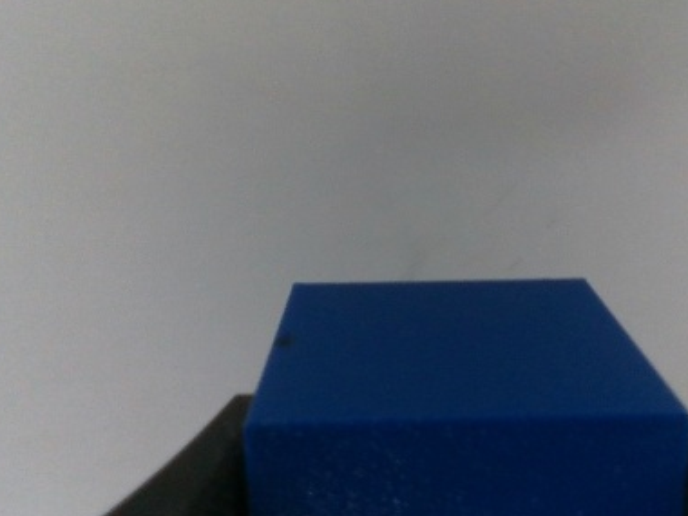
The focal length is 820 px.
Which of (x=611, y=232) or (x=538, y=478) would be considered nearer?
(x=538, y=478)

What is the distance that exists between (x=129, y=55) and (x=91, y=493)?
12.8cm

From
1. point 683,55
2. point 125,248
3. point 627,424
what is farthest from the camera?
point 125,248

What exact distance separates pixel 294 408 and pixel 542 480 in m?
0.031

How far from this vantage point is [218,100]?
21.8 cm

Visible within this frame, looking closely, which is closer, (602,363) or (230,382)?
(602,363)

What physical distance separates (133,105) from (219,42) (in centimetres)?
2.9

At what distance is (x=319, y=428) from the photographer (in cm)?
9.5

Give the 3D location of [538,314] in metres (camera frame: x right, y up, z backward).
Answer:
(0.030, -0.009, -0.123)

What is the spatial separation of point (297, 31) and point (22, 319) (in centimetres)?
11.1

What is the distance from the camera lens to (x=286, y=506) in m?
0.097

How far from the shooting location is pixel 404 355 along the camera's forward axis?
11.2 cm

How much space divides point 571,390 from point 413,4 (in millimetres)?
134

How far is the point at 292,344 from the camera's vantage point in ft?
0.385

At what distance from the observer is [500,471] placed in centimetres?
9.6

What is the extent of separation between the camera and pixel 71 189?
22.7cm

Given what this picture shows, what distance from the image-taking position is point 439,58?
0.690 feet

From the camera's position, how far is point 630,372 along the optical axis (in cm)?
10.4

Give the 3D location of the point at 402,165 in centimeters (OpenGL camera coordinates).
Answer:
(1.6, 2.5, -21.9)

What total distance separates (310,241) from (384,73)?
50 millimetres

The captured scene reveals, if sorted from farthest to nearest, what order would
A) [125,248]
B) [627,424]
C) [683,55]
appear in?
[125,248] → [683,55] → [627,424]

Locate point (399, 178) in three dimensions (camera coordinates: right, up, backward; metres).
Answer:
(0.015, 0.022, -0.220)

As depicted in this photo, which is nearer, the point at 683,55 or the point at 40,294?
the point at 683,55
